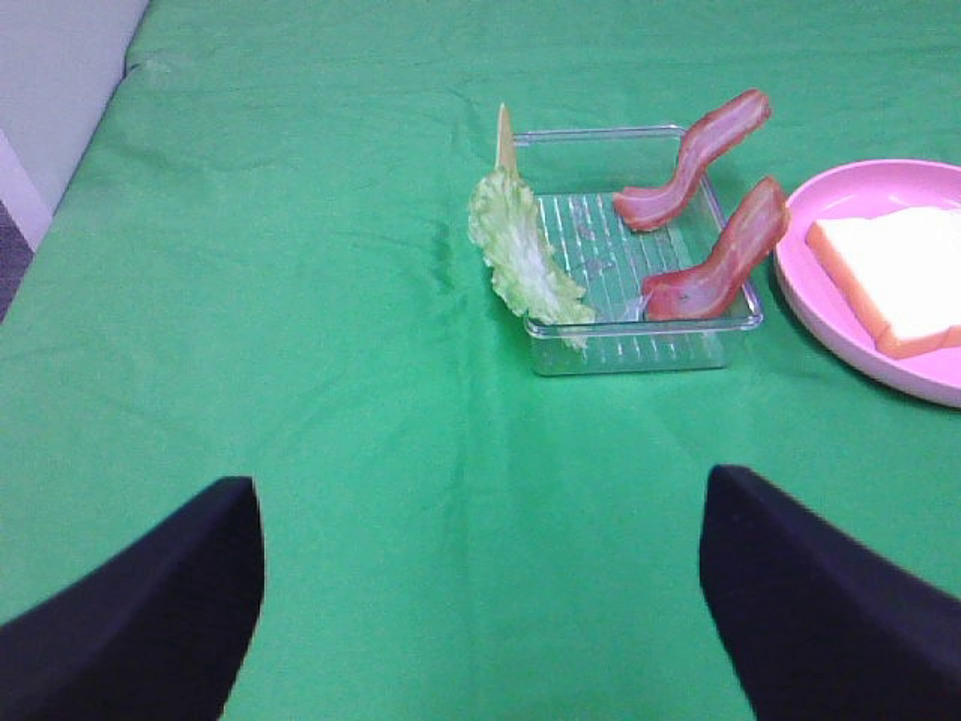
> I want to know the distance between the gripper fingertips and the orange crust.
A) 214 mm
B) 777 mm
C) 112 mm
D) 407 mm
D) 407 mm
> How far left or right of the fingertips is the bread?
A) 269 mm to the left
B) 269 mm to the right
B) 269 mm to the right
